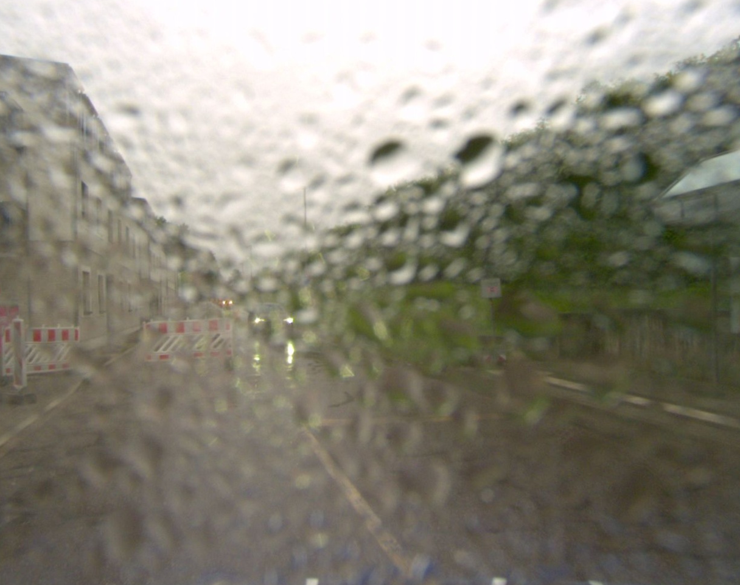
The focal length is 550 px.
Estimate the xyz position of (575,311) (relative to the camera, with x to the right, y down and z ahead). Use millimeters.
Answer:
(4397, 432, 12623)

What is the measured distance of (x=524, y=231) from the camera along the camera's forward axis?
1557 centimetres

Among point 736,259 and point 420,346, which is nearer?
point 736,259

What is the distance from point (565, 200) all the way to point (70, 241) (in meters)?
13.3

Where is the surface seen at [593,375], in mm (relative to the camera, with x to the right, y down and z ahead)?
(4029, 1540, 10616)

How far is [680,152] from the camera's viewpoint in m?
11.1

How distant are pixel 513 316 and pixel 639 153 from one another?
4.53 m

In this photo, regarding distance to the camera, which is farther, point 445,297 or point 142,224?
point 142,224

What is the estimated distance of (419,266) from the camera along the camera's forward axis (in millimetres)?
23228

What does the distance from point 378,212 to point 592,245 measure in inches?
584

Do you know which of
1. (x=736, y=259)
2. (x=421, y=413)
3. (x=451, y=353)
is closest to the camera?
(x=421, y=413)

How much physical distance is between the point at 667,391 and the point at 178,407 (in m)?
7.58

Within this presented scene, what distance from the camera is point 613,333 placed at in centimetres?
1090

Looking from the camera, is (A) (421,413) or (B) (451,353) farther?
(B) (451,353)

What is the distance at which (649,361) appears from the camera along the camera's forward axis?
10.1 meters

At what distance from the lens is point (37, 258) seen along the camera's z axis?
14.9 m

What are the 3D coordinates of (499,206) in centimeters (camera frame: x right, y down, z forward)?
(366, -248, 1656)

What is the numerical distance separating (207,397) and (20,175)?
10.4m

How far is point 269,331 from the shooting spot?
2379 cm

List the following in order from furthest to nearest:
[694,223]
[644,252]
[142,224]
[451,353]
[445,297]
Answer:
[142,224], [445,297], [451,353], [644,252], [694,223]

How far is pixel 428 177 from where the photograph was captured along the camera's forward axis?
73.9 ft

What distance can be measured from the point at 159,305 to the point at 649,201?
39887 millimetres

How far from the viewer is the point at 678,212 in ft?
23.0
